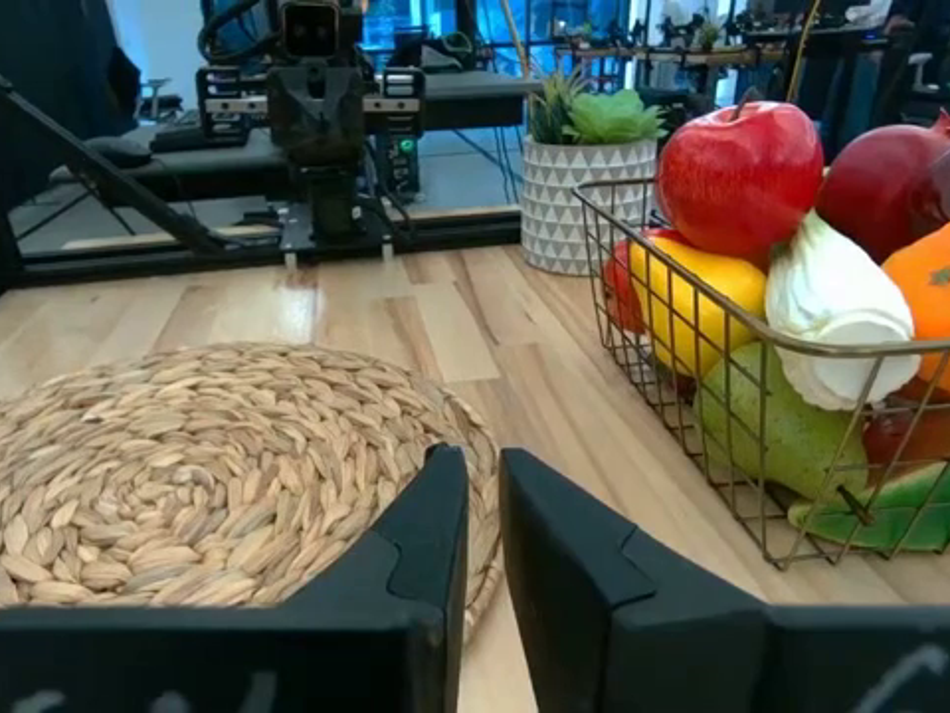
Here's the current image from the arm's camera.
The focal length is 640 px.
Q1. Estimate the width of the red apple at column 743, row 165: is it above 4 centimetres? (yes/no)
A1. Yes

Q2. Answer up or down. In the frame, which way is the red apple from the green pear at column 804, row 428?
A2. Up

Q3. Which side of the image should the red apple move toward to become horizontally centred?
A3. Left

